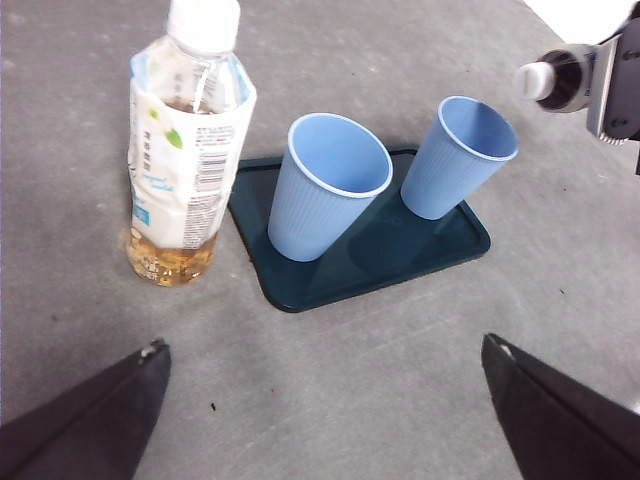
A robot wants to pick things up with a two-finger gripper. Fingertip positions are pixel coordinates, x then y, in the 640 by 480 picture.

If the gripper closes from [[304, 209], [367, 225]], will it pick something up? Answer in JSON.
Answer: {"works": false, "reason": "finger_hits_object"}

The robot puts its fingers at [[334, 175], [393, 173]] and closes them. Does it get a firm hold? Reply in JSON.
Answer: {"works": true}

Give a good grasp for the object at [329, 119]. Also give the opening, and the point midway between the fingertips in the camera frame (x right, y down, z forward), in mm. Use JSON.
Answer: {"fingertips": [[273, 161], [380, 202]], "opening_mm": 90, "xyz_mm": [0, -45, 353]}

